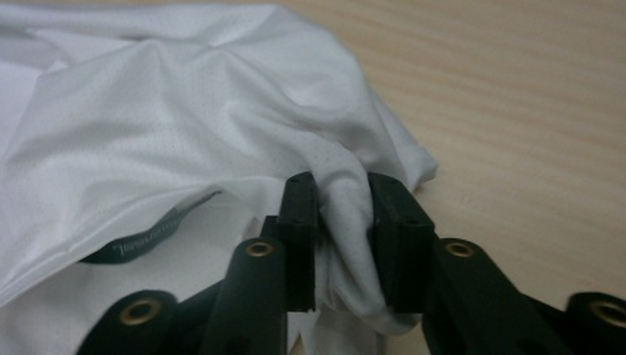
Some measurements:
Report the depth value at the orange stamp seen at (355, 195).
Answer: No orange stamp in view, so I can't say.
